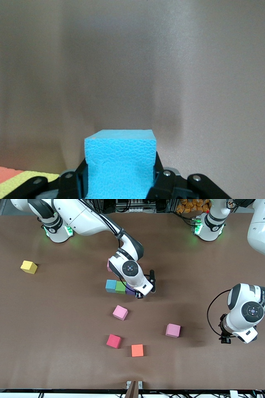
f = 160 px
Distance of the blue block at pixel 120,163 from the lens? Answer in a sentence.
Its depth is about 0.128 metres.
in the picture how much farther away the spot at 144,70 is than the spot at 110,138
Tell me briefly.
Looks like 0.060 metres.
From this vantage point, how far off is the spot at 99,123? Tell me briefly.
0.194 metres from the camera.
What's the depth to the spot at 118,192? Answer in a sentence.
It's roughly 0.126 metres from the lens.
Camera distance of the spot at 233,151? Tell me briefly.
Approximately 0.175 metres.
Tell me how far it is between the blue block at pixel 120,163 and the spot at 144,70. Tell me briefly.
About 0.108 metres apart.
